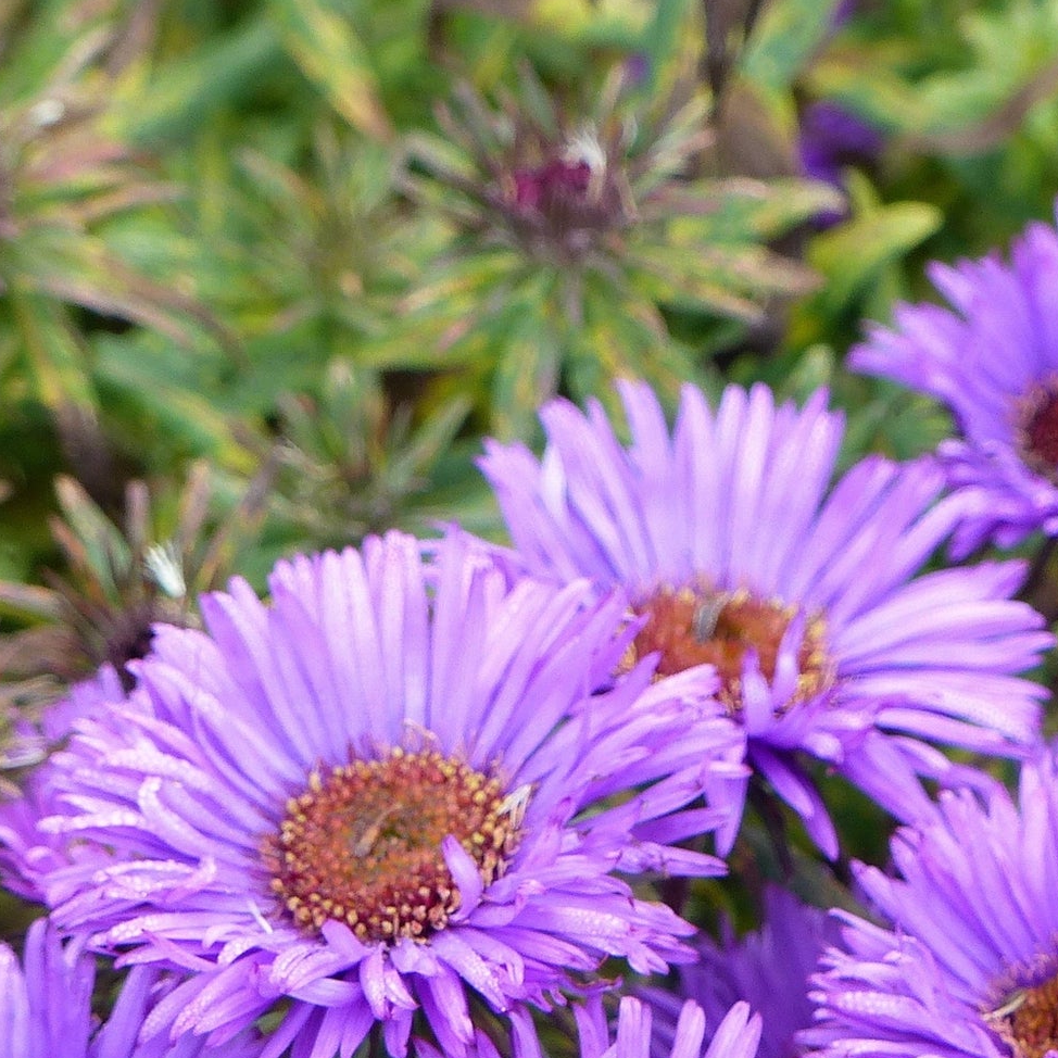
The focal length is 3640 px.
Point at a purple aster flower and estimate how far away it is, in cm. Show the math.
Location: (378, 802)
Endpoints: (46, 873), (723, 750)
Size in the image = √((723 − 46)² + (873 − 750)²) = 688 px
Actual size ≈ 4.3 cm
Distance from the camera = focal length × actual size / size in the image = 3640 × 4.3 / 688 = 22.8 cm
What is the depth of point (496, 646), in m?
0.231
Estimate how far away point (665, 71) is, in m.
0.310
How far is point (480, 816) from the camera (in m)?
0.231
